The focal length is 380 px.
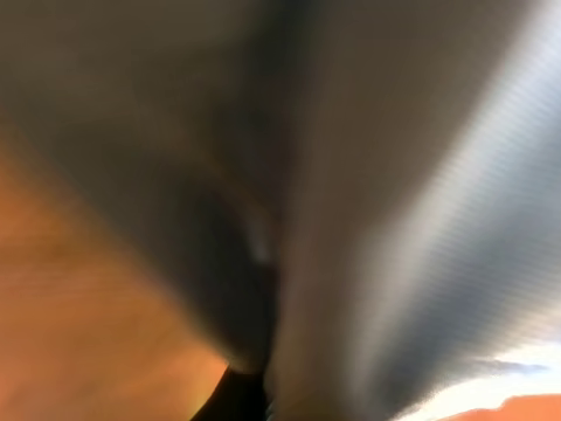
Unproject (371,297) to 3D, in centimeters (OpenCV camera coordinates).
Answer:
(2.2, 2.2, 9.4)

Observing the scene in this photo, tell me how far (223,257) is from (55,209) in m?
0.038

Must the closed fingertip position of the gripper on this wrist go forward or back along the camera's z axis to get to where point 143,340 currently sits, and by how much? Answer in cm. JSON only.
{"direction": "forward", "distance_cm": 2.2}

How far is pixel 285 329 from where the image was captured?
93 mm

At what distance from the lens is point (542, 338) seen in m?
0.128

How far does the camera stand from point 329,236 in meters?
0.086

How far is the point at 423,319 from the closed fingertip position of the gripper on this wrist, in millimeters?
42

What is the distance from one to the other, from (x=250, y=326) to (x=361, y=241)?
0.129 ft

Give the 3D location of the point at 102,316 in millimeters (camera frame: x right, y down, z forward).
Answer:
(-51, 30, 109)

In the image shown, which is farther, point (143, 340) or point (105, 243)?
point (143, 340)

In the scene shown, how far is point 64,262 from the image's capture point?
93 mm

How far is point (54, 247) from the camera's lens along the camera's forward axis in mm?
89

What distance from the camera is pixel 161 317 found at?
0.107 metres

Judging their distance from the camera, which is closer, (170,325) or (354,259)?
(354,259)

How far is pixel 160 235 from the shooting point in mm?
88

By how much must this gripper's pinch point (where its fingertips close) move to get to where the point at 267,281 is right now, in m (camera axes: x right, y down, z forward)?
(-0.003, -0.017, -0.002)

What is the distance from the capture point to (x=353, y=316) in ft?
0.309

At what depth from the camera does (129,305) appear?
10.5cm

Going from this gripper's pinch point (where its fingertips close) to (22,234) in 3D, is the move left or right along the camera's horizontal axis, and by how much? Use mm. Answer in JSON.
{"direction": "left", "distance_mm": 58}

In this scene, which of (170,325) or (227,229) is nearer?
(227,229)

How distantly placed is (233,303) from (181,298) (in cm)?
1.4

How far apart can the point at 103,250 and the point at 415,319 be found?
83mm

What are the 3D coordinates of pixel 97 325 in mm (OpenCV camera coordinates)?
(-54, 34, 112)
